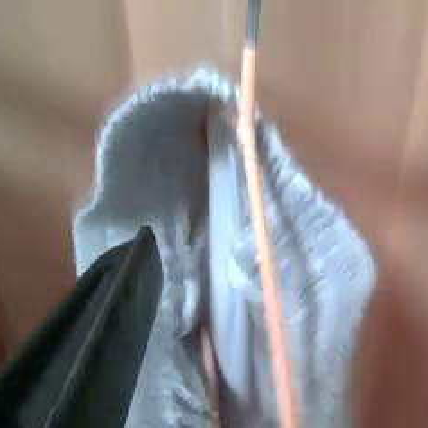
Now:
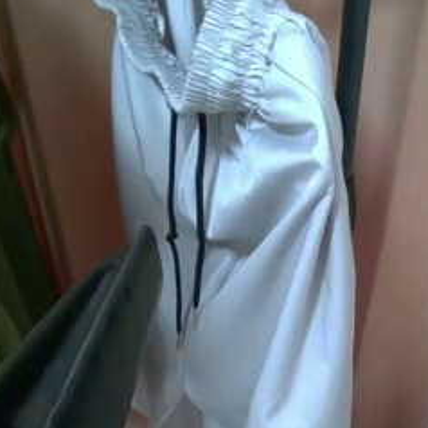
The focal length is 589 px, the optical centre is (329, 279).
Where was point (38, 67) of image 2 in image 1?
[15, 257]
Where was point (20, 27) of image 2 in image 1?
out of view
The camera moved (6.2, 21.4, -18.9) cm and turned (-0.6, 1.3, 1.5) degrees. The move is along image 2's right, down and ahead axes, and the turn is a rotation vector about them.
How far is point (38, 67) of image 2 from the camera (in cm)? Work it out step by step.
In image 1: (15, 257)
Lens distortion: small
Corrected for the turn = (15, 257) rotated by (0.6, -1.3, -1.5) degrees = (-3, 259)
Disparity in y = 259 − 67 = 192 px
Pixels from centre = 259 − 279 = -20 px
Depth = (focal length × move down − pixels from centre × move ahead) ÷ disparity = (589 × 21.4 − (-20) × (-18.9)) ÷ 192 = (12604.6 − 378) ÷ 192 = 12226.6 ÷ 192 = 63.7 cm
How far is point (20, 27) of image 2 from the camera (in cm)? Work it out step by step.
In image 1: out of view, so can't triangulate
Depth ≈ 60.7 cm
